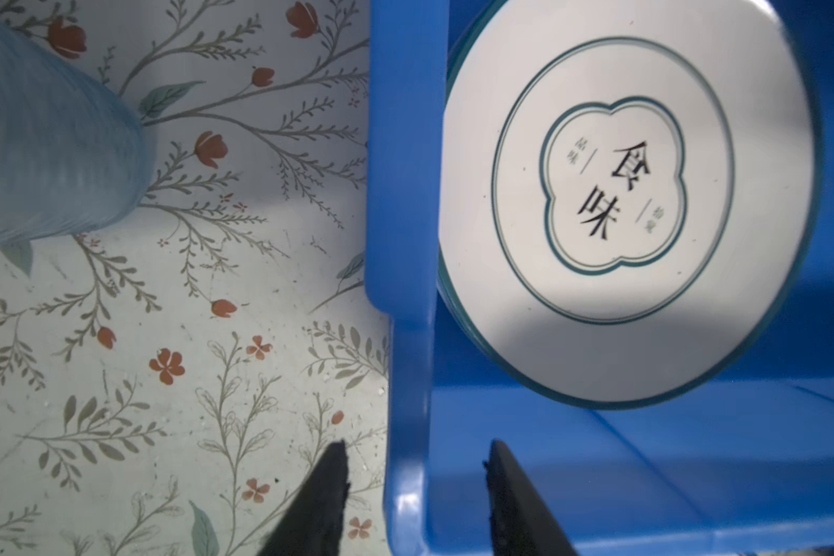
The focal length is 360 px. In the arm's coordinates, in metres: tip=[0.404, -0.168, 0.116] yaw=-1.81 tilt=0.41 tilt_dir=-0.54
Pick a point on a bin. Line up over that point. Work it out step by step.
Bin: at (404, 160)
Where the gripper would land: (407, 447)
Gap right in the picture ≈ -0.002 m
Gap up in the picture ≈ 0.075 m
Picture right, in the arm's axes = (cos(yaw), sin(yaw)) = (cos(-1.81), sin(-1.81)) = (-0.237, -0.972)
Picture up, in the arm's axes = (-sin(yaw), cos(yaw)) = (0.972, -0.237)
Move = gap right × picture right + gap up × picture up = -0.002 × (-0.237, -0.972) + 0.075 × (0.972, -0.237) = (0.073, -0.016) m
New position = tip + move = (0.404, -0.168) + (0.073, -0.016) = (0.477, -0.184) m
Length of the move = √(0.073² + (-0.016)²) = 0.075 m
Lined up before moving (within 0.02 m)? 0.075 ≥ 0.02, so no
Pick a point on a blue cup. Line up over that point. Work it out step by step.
Blue cup: at (15, 122)
Where the gripper would land: (407, 447)
Gap right in the picture ≈ -0.110 m
Gap up in the picture ≈ 0.086 m
Picture right, in the arm's axes = (cos(yaw), sin(yaw)) = (cos(-1.81), sin(-1.81)) = (-0.237, -0.972)
Picture up, in the arm's axes = (-sin(yaw), cos(yaw)) = (0.972, -0.237)
Move = gap right × picture right + gap up × picture up = -0.110 × (-0.237, -0.972) + 0.086 × (0.972, -0.237) = (0.110, 0.087) m
New position = tip + move = (0.404, -0.168) + (0.110, 0.087) = (0.514, -0.081) m
Length of the move = √(0.110² + 0.087²) = 0.140 m
Lined up before moving (within 0.02 m)? 0.140 ≥ 0.02, so no
